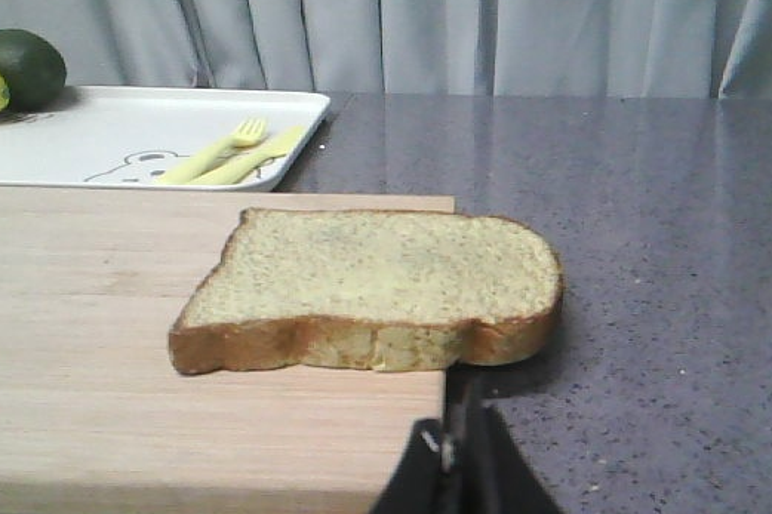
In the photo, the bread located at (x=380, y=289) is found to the left of the gripper.
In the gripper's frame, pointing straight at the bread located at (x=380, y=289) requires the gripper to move down.
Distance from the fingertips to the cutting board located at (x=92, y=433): 156 millimetres.
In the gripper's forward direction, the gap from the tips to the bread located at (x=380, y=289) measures 158 millimetres.
